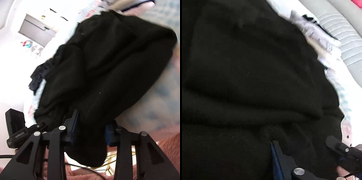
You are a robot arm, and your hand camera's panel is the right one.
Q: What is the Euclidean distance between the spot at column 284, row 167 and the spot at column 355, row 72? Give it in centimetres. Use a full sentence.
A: The vector from the spot at column 284, row 167 to the spot at column 355, row 72 has a length of 95.8 centimetres.
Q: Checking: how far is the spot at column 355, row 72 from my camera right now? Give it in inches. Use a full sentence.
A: Seen from the camera, the spot at column 355, row 72 lies at a depth of 33.1 inches.
